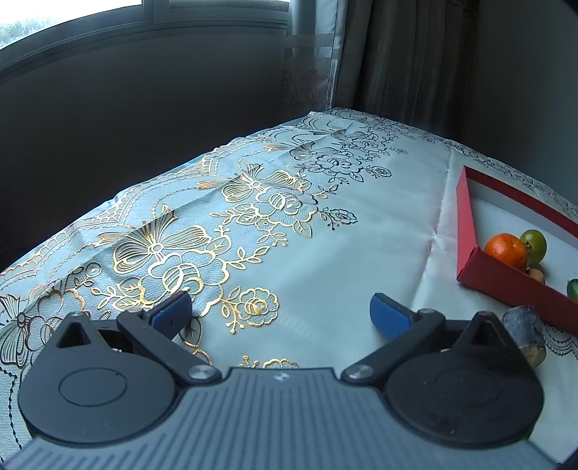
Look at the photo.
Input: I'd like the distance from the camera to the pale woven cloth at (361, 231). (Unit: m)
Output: 0.218 m.
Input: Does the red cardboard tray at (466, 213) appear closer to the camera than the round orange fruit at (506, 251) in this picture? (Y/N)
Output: N.
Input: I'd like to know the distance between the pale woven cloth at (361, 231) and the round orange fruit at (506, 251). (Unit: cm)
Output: 12.6 cm.
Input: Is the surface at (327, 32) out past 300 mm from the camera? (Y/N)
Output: Y.
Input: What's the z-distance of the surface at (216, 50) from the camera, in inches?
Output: 22.8 in.
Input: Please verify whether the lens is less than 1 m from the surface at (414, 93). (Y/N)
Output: Y.
